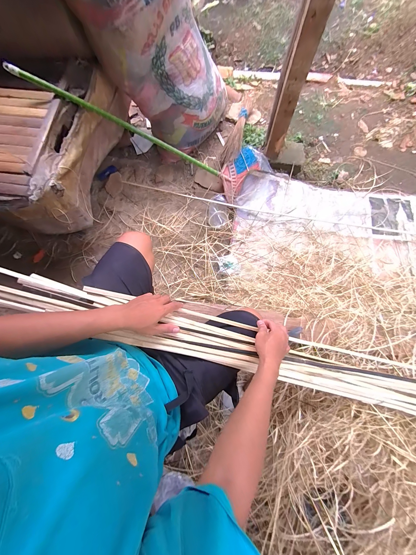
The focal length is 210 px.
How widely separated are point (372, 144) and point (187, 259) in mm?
1223

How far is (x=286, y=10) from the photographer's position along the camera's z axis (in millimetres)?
1541

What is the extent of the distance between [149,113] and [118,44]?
9.09 inches

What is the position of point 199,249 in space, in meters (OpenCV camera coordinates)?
(-0.041, -0.126, 0.940)

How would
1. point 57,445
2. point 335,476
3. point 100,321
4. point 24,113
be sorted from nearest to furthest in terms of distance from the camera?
point 57,445 → point 100,321 → point 335,476 → point 24,113

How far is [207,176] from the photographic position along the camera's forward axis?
1016 millimetres

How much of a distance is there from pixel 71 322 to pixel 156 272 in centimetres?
49.9

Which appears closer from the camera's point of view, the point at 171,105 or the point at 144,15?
the point at 144,15

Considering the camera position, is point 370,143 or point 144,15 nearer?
point 144,15

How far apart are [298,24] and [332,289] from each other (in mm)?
903

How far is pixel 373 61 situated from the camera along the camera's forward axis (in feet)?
4.754

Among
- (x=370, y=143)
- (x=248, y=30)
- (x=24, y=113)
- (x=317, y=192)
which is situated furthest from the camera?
(x=248, y=30)

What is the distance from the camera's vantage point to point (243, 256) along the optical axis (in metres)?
0.930

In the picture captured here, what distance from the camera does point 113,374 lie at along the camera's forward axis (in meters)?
0.387

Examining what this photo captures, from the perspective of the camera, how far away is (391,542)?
489mm

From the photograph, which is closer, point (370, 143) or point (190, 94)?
point (190, 94)

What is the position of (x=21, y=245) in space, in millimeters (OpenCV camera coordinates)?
(-820, -138, 912)

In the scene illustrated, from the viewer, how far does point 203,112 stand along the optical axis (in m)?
0.898

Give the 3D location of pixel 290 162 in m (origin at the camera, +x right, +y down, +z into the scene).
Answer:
(0.404, -0.560, 1.012)

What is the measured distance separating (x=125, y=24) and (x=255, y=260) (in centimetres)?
84.4

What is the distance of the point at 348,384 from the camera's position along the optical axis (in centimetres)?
57.5

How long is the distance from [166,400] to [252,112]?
56.15 inches

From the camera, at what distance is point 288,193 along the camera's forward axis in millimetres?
1003
